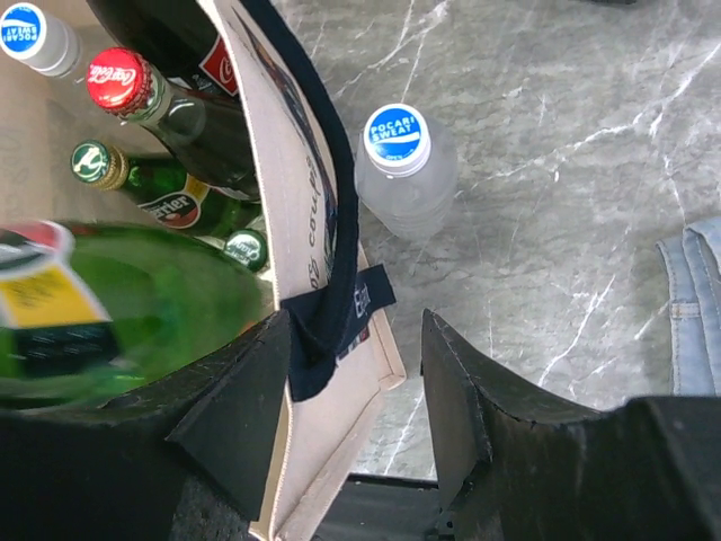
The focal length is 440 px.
Work out how far left or right the red-capped cola bottle at (118, 82) is from the claw.
left by 9.9 cm
Tell me whether the smaller green bottle at (170, 192) sits left of the fingers.
yes
Given the gripper's current pointing direction, how far ahead of the fingertips is the red-capped cola bottle at (118, 82)?
about 9.3 cm
